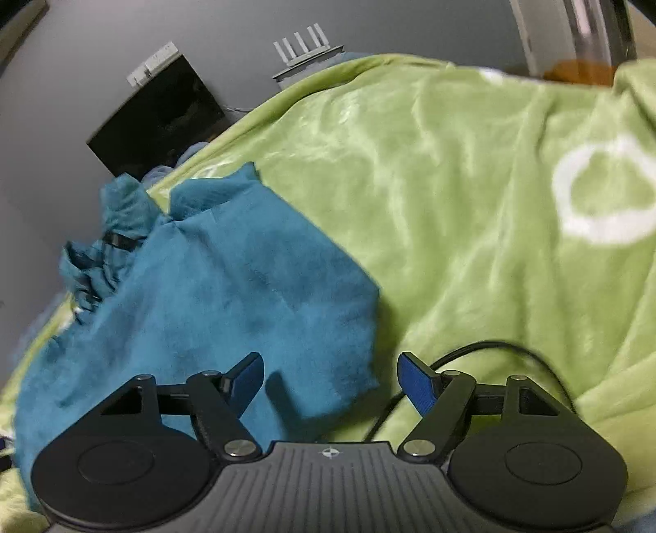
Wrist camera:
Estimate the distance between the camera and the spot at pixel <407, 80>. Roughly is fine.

The spot at pixel <407, 80> sits 365 mm from the camera.

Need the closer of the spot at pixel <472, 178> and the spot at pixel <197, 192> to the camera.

Between the spot at pixel <197, 192> and the spot at pixel <472, 178>, the nearer to the camera turns out to be the spot at pixel <472, 178>.

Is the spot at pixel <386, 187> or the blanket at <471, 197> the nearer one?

Of the two, the spot at pixel <386, 187> and the blanket at <471, 197>, the one nearest the camera is the blanket at <471, 197>.

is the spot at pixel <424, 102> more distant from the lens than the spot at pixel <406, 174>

Yep.

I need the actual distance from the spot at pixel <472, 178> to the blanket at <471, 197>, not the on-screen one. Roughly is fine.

A straight line from the spot at pixel <472, 178> to the blanket at <471, 197> would be 20 mm long.

